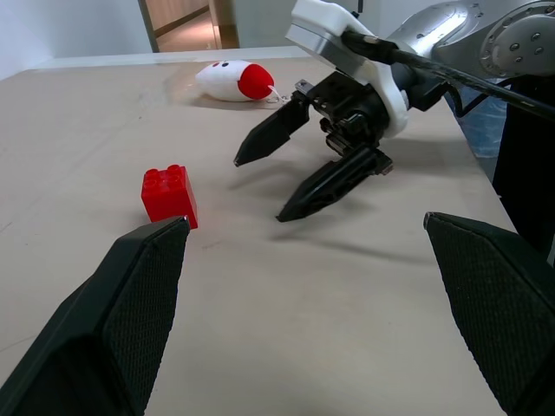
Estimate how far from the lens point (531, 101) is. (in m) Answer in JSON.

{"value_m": 0.174}

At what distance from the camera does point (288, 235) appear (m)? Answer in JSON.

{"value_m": 0.239}

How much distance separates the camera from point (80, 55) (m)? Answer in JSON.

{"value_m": 0.821}

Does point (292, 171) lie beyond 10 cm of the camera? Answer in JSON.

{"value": true}

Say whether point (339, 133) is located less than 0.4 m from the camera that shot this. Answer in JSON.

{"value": true}

